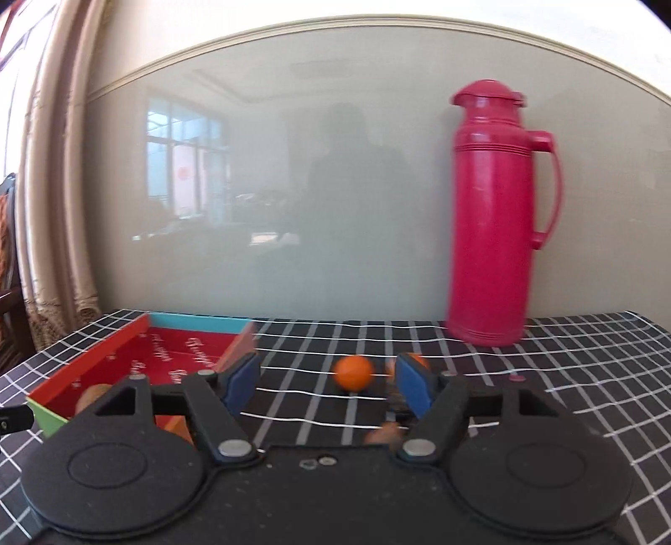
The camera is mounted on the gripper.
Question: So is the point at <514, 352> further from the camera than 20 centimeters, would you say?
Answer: yes

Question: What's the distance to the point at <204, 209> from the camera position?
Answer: around 54.4 centimeters

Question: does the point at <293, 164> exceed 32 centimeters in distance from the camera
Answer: yes

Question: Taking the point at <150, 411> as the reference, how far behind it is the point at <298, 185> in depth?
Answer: around 44.2 centimeters

